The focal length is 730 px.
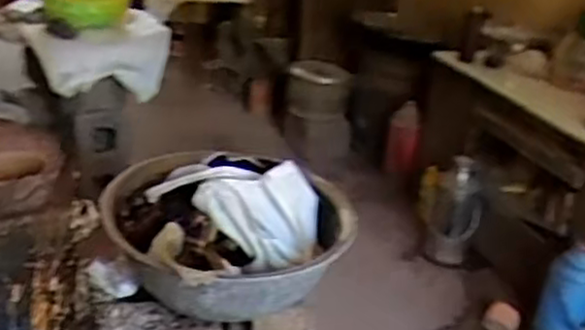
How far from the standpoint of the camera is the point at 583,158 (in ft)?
7.895

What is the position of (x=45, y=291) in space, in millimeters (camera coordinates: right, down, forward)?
(-441, 226, 1319)

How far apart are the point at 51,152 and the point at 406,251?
1.834 m

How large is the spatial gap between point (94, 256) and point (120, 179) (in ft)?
0.575

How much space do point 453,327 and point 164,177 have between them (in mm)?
1263

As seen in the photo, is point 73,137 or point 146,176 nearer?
point 146,176

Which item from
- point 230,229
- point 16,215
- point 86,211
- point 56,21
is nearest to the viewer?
point 16,215

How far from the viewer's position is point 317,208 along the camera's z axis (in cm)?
167.2

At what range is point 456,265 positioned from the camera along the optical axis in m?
2.778

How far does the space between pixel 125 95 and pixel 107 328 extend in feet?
4.135

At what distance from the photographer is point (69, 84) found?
7.565 feet

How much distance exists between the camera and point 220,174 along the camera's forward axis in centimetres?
156.9

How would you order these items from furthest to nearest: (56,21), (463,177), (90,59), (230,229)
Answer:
1. (463,177)
2. (56,21)
3. (90,59)
4. (230,229)

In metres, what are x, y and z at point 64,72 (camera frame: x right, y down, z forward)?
(-0.695, -0.282, 2.257)

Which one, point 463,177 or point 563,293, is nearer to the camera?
point 563,293

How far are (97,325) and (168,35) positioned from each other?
5.000ft

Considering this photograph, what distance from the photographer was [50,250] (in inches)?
51.48

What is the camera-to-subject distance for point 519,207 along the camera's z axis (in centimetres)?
285.7

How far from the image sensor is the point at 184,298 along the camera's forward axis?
139.9 centimetres

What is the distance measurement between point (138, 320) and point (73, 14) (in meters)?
1.394

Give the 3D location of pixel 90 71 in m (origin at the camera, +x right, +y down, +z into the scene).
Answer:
(-0.610, -0.283, 2.237)

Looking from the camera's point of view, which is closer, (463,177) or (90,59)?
(90,59)

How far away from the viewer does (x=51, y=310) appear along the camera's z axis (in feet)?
4.423
